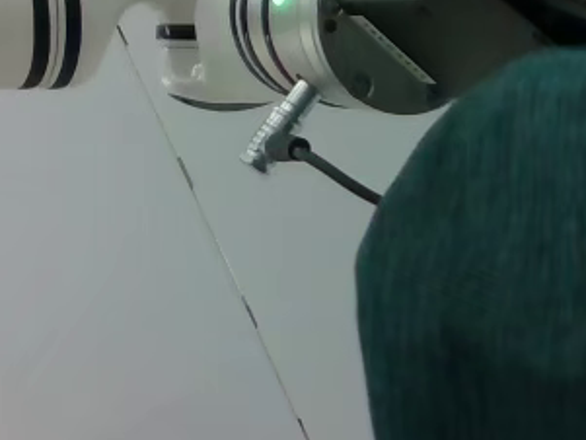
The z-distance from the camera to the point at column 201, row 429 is 4.9 feet.
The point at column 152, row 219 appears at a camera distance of 4.8 feet.
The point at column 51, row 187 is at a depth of 4.7 feet.
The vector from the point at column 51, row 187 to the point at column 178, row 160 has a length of 0.5 feet.
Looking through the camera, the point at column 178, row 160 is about 4.8 feet away.
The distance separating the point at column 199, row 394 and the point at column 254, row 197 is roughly 0.8 feet.
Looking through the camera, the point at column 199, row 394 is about 4.9 feet away.
